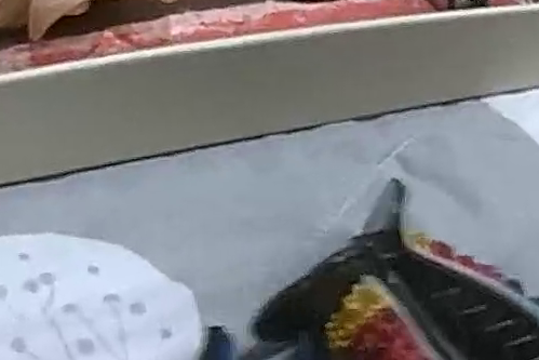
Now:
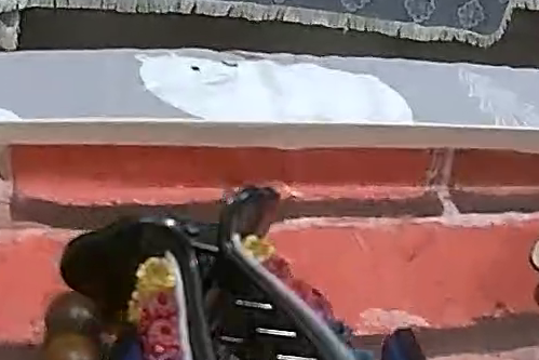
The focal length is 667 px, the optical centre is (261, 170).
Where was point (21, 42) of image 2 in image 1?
out of view
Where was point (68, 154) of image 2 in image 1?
out of view
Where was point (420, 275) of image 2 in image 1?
out of view
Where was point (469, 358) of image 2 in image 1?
out of view
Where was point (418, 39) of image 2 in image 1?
out of view
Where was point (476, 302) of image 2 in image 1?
out of view
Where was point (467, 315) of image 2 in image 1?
out of view
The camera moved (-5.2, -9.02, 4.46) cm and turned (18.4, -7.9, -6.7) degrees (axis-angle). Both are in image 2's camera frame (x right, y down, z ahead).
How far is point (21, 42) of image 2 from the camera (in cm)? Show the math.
Match in image 1: out of view, so can't triangulate
Depth by eye ≈ 132.6 cm
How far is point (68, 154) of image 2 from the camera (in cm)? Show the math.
Match in image 1: out of view, so can't triangulate
Depth by eye ≈ 27.5 cm
